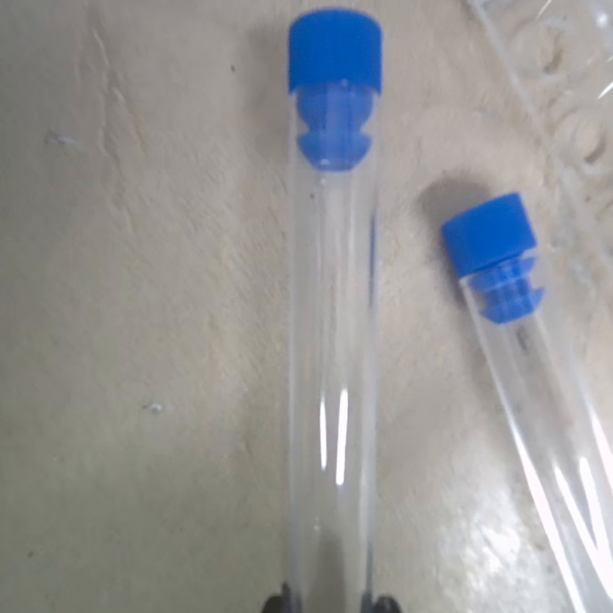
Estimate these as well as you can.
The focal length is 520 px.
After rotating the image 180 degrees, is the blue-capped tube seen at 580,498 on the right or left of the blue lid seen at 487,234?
Left.
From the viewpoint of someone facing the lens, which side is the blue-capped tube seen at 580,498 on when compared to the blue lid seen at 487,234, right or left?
Left.
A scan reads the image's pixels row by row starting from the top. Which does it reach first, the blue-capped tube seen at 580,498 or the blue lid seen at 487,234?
The blue lid.
